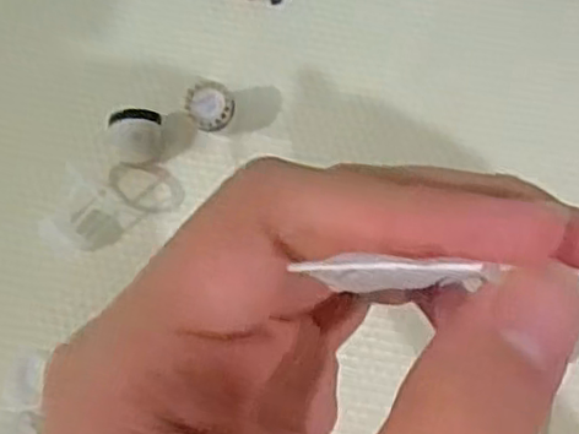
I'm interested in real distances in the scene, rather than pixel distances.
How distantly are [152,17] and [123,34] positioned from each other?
0.020 m

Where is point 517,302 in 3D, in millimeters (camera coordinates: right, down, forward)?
(35, 13, 123)

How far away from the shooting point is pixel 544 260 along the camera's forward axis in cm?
12.5

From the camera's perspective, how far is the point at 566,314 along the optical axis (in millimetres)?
125

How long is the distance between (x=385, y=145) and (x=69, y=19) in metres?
0.197

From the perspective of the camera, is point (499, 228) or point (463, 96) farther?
point (463, 96)

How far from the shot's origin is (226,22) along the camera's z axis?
477 millimetres

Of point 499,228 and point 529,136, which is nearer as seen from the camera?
point 499,228

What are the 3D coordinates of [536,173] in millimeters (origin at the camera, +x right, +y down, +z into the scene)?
(138, -24, 443)

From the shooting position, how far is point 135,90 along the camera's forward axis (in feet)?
1.498

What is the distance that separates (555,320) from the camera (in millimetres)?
124

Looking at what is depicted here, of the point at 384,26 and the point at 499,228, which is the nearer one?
the point at 499,228

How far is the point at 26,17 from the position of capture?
0.480 m

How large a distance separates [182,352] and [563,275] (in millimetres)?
63

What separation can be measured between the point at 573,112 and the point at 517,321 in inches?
14.32

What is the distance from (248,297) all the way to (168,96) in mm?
332

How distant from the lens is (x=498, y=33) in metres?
0.472

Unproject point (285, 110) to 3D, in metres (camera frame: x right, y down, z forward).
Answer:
(-0.002, -0.059, 0.454)

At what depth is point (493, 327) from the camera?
4.78 inches

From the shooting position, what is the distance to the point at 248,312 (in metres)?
0.138

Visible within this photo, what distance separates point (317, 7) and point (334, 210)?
1.213 feet
